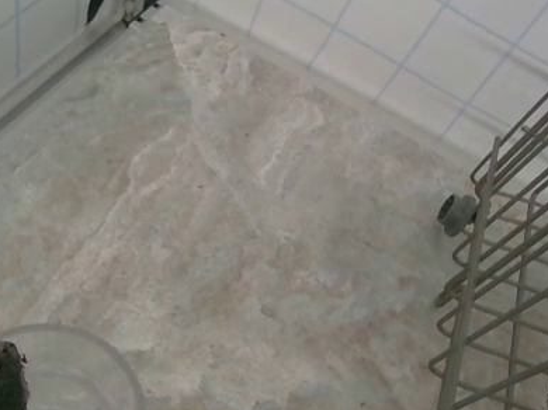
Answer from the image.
* **closer to camera (the surface at [16, 402] vs the table at [256, 191]):** The surface at [16, 402]
* **the surface at [512, 59] depth:** 18.3 inches
* **measured distance the table at [256, 191] to the surface at [16, 402]:** 13.0 inches
